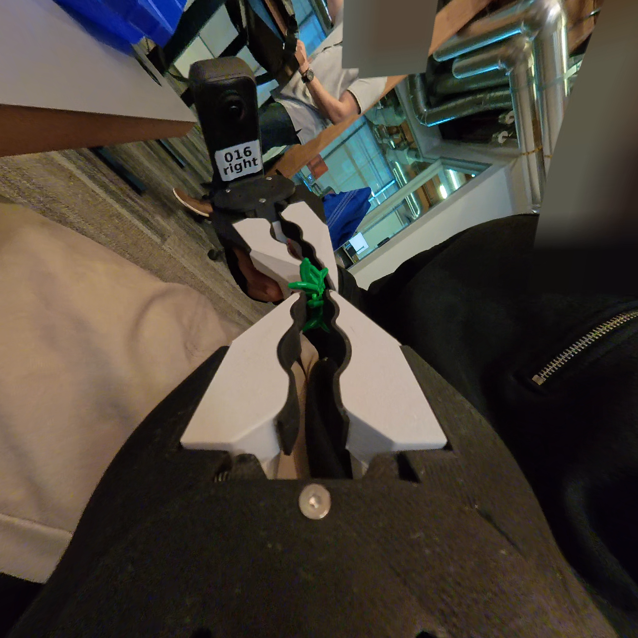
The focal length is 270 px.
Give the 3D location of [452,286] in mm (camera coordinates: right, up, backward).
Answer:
(139, 34, -279)

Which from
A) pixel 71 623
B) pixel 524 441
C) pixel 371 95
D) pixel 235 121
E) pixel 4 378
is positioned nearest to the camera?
pixel 71 623

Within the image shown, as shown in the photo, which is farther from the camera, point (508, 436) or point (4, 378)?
point (508, 436)

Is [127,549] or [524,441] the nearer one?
[127,549]

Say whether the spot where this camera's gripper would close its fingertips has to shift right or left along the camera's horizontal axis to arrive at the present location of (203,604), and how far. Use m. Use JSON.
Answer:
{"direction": "left", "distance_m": 0.017}

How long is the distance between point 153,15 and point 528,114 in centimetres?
291.3

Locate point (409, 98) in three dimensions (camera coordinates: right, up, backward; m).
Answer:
(1.183, 2.896, -3.510)

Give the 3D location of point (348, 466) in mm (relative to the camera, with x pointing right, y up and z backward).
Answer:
(18, -90, -162)

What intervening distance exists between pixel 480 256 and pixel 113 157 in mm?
1790

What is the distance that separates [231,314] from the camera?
5.135 ft

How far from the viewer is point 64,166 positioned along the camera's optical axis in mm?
1103

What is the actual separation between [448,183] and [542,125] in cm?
197.7

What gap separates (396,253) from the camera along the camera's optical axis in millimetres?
2970

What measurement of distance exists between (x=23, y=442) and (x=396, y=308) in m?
0.303

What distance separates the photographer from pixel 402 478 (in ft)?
0.199

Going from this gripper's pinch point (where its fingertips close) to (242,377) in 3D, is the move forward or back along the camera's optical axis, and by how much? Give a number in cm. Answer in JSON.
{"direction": "back", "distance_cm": 7.1}

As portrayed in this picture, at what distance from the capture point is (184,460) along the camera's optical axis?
0.060m

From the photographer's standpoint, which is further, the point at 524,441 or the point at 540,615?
the point at 524,441

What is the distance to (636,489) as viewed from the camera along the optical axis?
13.9 centimetres

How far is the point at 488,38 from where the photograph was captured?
2006 mm

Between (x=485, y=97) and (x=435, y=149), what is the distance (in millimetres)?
1198

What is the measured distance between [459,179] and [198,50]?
455.1cm

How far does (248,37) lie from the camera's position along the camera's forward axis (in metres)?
1.788

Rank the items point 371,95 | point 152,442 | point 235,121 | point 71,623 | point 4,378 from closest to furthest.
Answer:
point 71,623, point 152,442, point 4,378, point 235,121, point 371,95

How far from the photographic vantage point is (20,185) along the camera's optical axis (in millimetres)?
885

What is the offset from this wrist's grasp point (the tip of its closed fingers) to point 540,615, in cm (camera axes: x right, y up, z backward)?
(3.2, -5.7, 11.4)

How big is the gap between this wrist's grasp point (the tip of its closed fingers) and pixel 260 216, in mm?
113
